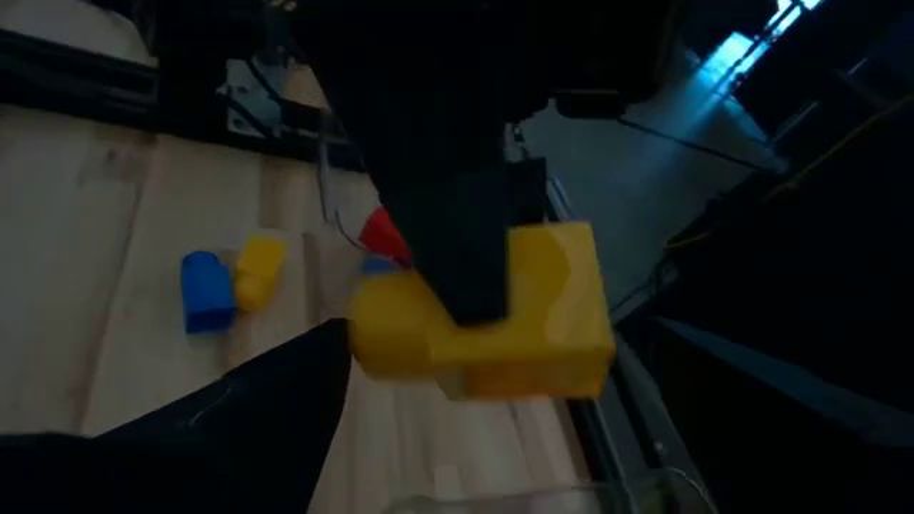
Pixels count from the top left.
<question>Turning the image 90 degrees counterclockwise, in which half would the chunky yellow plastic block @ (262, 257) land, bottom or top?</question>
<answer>bottom</answer>
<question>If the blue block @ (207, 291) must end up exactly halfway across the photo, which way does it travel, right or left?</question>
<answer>right</answer>
